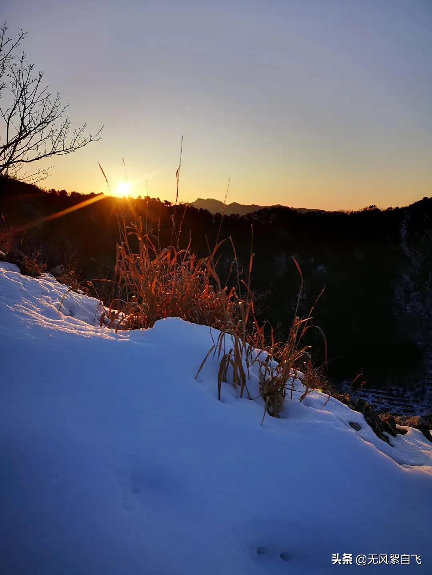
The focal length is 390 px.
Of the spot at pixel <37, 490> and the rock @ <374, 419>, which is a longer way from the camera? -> Of the spot at pixel <37, 490> and the rock @ <374, 419>, the camera is farther from the rock @ <374, 419>.
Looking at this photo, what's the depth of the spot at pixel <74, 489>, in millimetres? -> In camera coordinates, the spot at pixel <74, 489> has a depth of 1149mm.
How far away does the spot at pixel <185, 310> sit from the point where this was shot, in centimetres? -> The range from the camera to the spot at pixel <185, 310> is 256.1cm.
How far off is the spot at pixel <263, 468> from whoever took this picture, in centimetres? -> The depth of the spot at pixel <263, 468> is 133.6cm.
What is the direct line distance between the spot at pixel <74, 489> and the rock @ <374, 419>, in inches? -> From the spot at pixel <74, 489> to the rock @ <374, 419> it is 82.6in.
